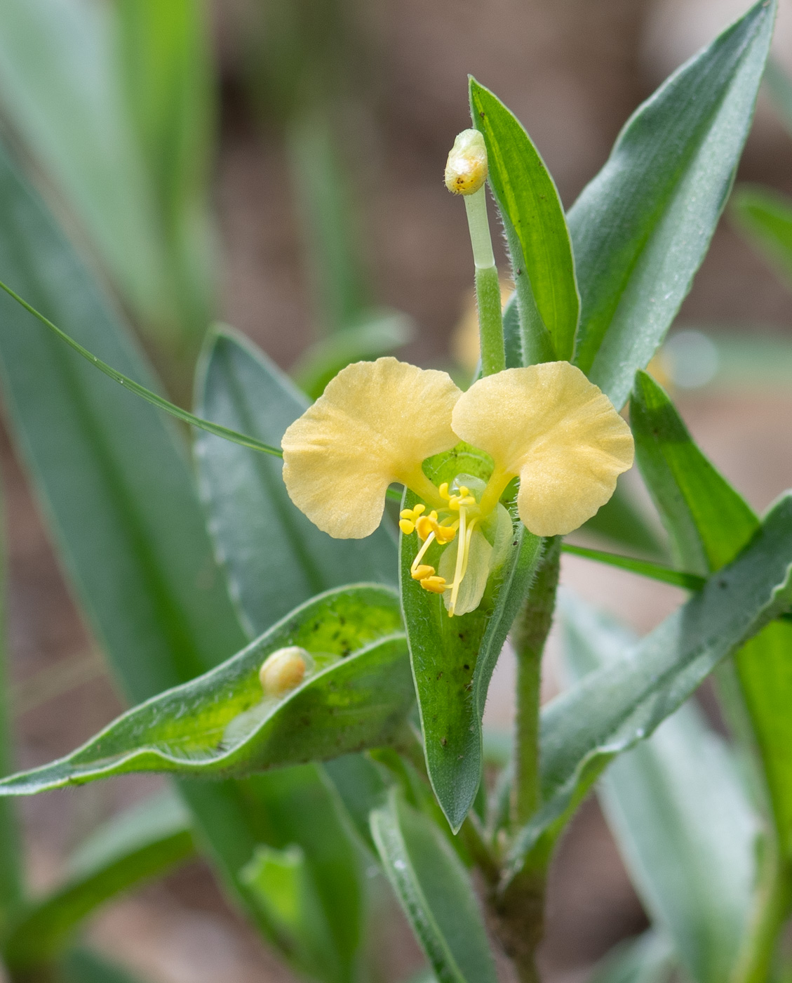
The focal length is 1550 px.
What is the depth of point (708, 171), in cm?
11.4
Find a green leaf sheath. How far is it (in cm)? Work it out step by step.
Position in the image: (458, 654)
Opposite edges: (452, 828), (473, 456)
Size in pixels = √((473 − 452)² + (828 − 456)²) = 373 px
Physical size ≈ 2.5 cm
Distance from the camera = focal length × physical size / size in pixels = 1550 × 2.5 / 373 = 10.4 cm
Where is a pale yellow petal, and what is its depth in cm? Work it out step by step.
Position in the image: (365, 442)
Opposite edges: (301, 509), (434, 370)
Size in pixels = √((434 − 301)² + (509 − 370)²) = 192 px
Physical size ≈ 1.3 cm
Distance from the camera = focal length × physical size / size in pixels = 1550 × 1.3 / 192 = 10.5 cm
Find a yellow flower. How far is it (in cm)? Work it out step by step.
Position in the image: (433, 423)
Opposite edges: (285, 464), (630, 455)
Size in pixels = √((630 − 285)² + (464 − 455)²) = 345 px
Physical size ≈ 2.3 cm
Distance from the camera = focal length × physical size / size in pixels = 1550 × 2.3 / 345 = 10.3 cm
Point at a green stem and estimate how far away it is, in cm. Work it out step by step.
Position in the image: (531, 680)
Opposite edges: (517, 828), (548, 538)
Size in pixels = √((548 − 517)² + (828 − 538)²) = 292 px
Physical size ≈ 2.2 cm
Distance from the camera = focal length × physical size / size in pixels = 1550 × 2.2 / 292 = 11.7 cm
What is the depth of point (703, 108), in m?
0.116
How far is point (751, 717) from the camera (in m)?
0.133
